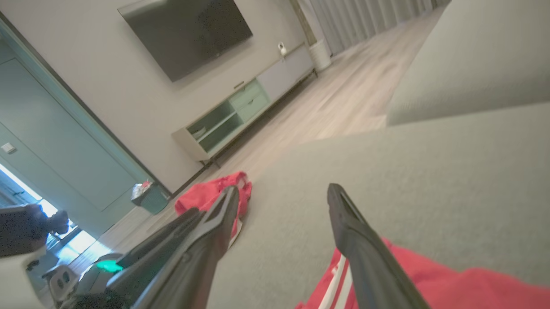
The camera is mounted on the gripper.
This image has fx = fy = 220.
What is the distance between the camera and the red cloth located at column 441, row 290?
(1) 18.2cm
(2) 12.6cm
2
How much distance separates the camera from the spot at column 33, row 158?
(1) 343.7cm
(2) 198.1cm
2
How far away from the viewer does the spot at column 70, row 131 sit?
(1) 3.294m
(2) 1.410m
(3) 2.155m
3
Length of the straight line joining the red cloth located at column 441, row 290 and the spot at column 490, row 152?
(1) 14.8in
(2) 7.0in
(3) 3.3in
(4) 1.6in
2
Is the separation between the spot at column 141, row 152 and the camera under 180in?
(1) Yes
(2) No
1
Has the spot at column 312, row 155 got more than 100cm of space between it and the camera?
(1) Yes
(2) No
2
